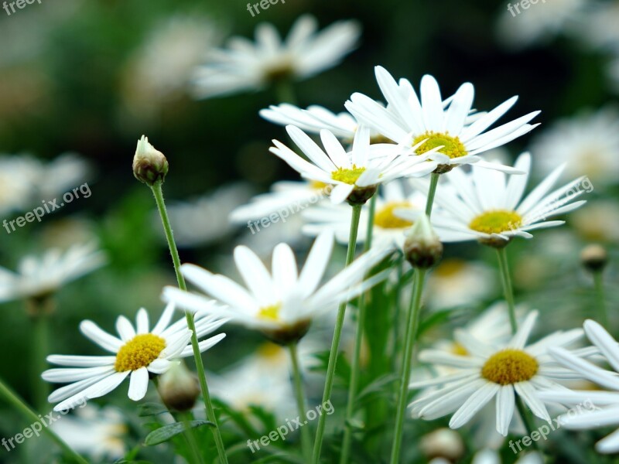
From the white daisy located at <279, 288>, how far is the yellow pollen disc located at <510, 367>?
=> Approximately 6.4 centimetres
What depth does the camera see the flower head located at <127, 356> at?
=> Approximately 24.7 centimetres
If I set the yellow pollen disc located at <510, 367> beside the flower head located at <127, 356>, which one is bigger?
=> The flower head
